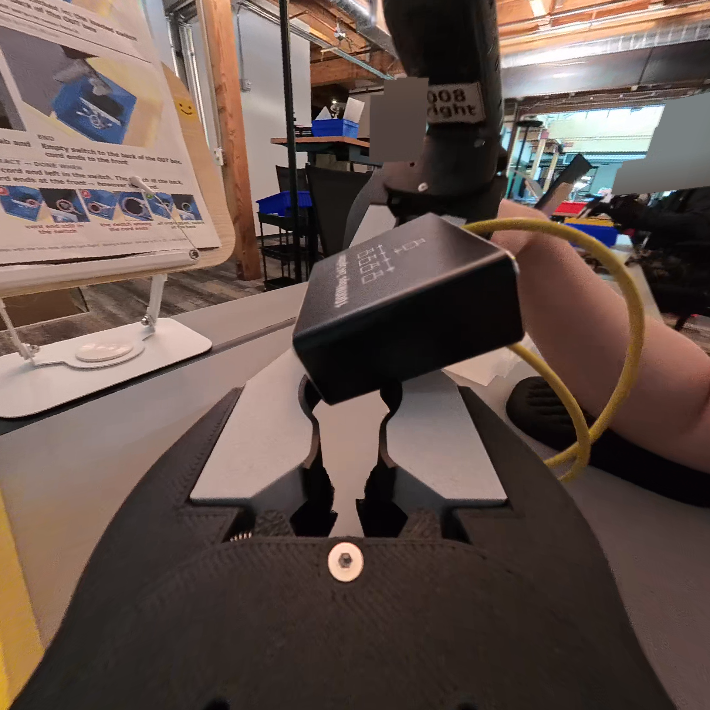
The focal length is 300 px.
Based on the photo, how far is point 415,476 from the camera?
68mm

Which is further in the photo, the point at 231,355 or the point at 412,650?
the point at 231,355

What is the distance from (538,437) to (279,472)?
327 millimetres

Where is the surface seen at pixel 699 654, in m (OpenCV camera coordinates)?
(0.199, 0.173, 0.172)

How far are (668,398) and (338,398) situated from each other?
0.886 ft

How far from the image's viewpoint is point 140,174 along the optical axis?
0.330m

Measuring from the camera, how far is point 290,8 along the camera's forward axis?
394.9cm

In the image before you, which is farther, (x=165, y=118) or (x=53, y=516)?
(x=165, y=118)

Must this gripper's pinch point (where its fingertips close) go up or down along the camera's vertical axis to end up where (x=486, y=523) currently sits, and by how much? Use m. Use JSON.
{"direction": "down", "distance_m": 0.048}

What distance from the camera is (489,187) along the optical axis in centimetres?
17.4

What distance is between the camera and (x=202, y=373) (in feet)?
1.266

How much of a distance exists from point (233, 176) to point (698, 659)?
3.279 meters

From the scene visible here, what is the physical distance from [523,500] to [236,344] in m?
0.455

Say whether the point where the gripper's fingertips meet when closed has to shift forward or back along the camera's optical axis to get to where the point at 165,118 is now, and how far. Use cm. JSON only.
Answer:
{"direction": "forward", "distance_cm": 19.5}

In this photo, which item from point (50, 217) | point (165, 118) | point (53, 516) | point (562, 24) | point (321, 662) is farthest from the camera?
point (562, 24)

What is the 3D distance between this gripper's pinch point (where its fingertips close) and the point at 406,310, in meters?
0.075

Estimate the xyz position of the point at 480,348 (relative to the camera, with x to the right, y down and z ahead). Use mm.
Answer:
(35, -2, 84)

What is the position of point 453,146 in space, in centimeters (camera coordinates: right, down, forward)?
(6.2, -13.1, 18.7)

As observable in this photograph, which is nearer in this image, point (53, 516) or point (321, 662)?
point (321, 662)

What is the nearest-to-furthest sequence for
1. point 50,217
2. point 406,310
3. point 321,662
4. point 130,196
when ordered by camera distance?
point 321,662, point 406,310, point 50,217, point 130,196

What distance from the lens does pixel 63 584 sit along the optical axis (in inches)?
7.15

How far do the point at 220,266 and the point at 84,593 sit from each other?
398.9 cm

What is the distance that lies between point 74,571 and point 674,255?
2431mm

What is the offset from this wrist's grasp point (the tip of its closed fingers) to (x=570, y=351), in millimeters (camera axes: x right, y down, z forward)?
(172, 12, 85)

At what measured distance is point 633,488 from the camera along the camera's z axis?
0.886 ft

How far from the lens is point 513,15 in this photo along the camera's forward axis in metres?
4.292

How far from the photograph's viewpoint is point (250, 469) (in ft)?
0.230
